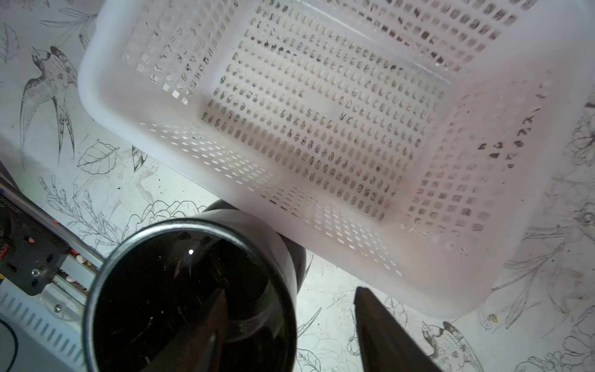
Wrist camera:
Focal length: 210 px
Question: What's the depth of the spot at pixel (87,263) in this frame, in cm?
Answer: ~27.8 centimeters

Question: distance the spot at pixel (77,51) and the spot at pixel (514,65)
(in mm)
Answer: ~509 millimeters

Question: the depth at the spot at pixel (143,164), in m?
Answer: ~0.276 meters

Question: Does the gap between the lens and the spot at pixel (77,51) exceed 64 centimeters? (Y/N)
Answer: N

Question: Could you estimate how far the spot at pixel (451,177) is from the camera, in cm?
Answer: ~21.6 centimeters

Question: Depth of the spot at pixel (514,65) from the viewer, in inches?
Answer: ~7.8 inches

